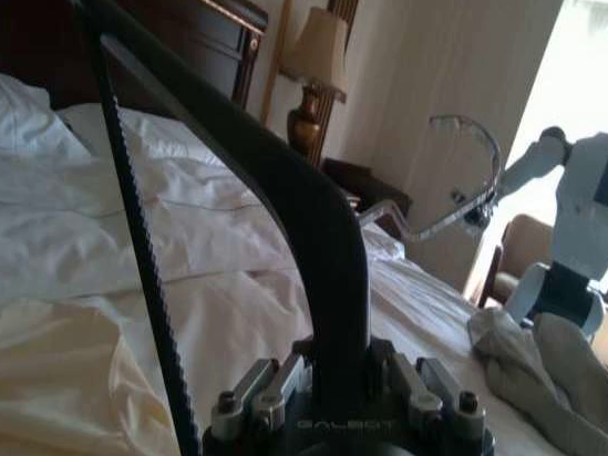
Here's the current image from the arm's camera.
From the camera, how far is the spot at pixel 39,205? -> 0.67m.
Need depth of the spot at pixel 41,96 from the camera. -> 1.26m.
Estimate how far from the lens the spot at pixel 477,23 is. -> 3.00m.
Work out how far the spot at pixel 511,9 is from the camera's viewpoint. -> 2.86m.
How far is the spot at pixel 477,23 to the spot at pixel 511,9? -> 0.25m.
Kindly provide the distance between the spot at pixel 308,79 and the spot at pixel 39,205. -> 1.66m.
